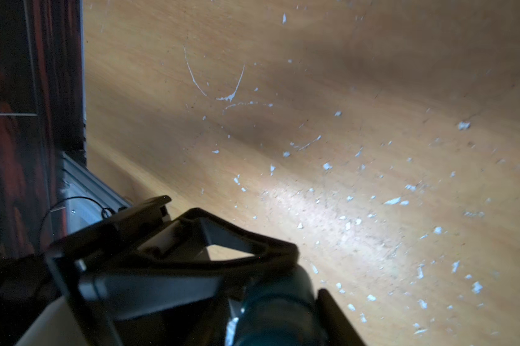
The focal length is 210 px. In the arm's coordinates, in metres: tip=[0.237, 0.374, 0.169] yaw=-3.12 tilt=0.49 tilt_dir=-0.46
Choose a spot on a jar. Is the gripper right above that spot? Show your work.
Jar: pixel (275, 323)
Where the gripper would land: (329, 198)
Offset right in the picture ≈ 0.012 m, after correcting for the viewing angle (in raw pixels, the point is left of the landing spot)
Offset up in the picture ≈ 0.014 m, after correcting for the viewing angle (in raw pixels, the point is below the landing spot)
Picture right, in the arm's axes = (cos(yaw), sin(yaw)) = (cos(-3.12), sin(-3.12)) = (-1.000, -0.022)
Picture up, in the arm's axes = (-sin(yaw), cos(yaw)) = (0.022, -1.000)
Move = offset right × picture right + offset up × picture up = 0.012 × (-1.000, -0.022) + 0.014 × (0.022, -1.000) = (-0.012, -0.014) m
Goal = tip + move = (0.237, 0.374) + (-0.012, -0.014) = (0.225, 0.360) m
Distance to move = √((-0.012)² + (-0.014)²) = 0.018 m
Lined up (within 0.02 m)? 0.018 < 0.02, so yes
